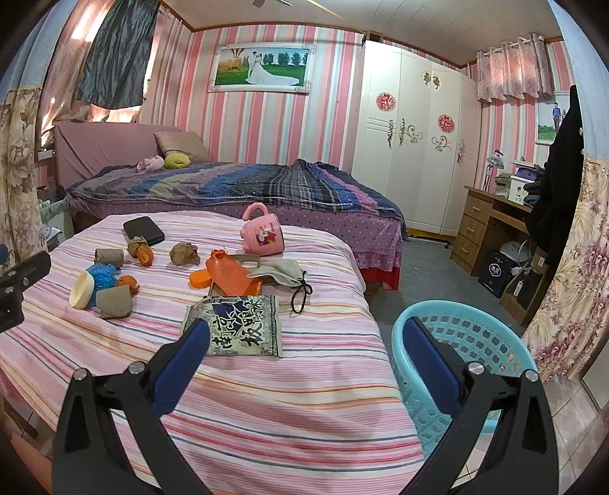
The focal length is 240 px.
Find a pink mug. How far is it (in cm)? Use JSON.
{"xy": [263, 235], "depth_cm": 42.5}
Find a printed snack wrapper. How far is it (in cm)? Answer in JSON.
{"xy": [242, 326], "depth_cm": 24.1}
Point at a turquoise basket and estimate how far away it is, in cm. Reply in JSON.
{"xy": [472, 343], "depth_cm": 32.0}
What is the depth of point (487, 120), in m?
1.881
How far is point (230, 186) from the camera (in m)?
1.071
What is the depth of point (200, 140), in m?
2.614
